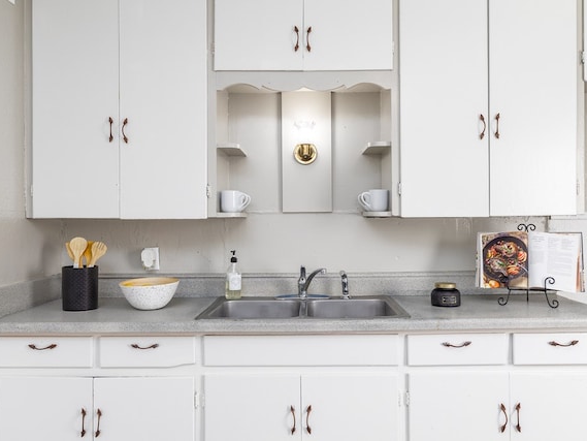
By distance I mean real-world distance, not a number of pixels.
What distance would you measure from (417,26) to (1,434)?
247 cm

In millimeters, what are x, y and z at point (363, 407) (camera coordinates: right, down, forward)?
(280, 745, 1615)

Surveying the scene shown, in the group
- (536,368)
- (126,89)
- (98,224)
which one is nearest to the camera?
(536,368)

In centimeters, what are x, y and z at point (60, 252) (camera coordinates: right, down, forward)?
(-126, 17, 225)

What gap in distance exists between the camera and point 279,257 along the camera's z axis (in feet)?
7.32

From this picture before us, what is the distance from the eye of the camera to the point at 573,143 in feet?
6.01

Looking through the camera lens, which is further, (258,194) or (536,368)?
(258,194)

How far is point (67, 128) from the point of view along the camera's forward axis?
6.29 feet

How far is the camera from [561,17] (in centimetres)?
184

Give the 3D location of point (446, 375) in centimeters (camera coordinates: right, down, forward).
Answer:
(61, 62, 162)

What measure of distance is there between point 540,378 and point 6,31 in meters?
2.71

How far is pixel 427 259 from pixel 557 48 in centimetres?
118

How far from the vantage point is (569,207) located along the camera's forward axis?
184 centimetres

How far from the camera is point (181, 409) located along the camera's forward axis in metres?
1.64

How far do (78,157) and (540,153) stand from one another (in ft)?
6.98

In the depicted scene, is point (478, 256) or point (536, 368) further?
point (478, 256)

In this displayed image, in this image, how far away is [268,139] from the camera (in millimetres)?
2231

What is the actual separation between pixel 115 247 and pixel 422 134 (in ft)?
5.60

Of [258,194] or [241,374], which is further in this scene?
[258,194]

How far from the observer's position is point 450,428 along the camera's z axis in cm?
161

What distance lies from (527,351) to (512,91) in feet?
3.77

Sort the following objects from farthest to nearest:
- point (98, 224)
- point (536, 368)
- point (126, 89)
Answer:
1. point (98, 224)
2. point (126, 89)
3. point (536, 368)

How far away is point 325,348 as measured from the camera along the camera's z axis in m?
1.64
